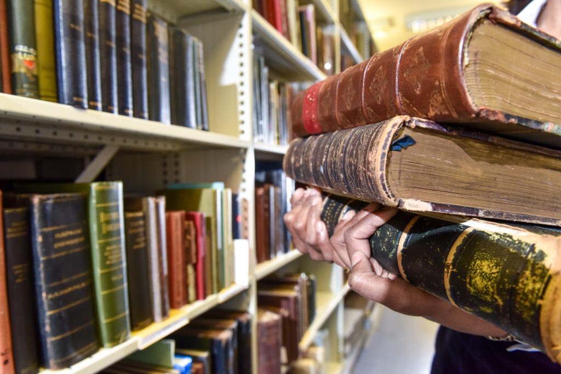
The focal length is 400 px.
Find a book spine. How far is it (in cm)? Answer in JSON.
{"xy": [395, 85], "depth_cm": 40.3}
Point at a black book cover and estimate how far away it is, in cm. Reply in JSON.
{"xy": [63, 279], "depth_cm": 53.3}
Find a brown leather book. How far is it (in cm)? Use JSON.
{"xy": [176, 257], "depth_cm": 73.3}
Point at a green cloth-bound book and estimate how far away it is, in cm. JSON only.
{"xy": [103, 253], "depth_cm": 58.1}
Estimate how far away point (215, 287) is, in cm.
82.4
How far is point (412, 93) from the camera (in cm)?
38.6
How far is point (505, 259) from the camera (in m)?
0.336
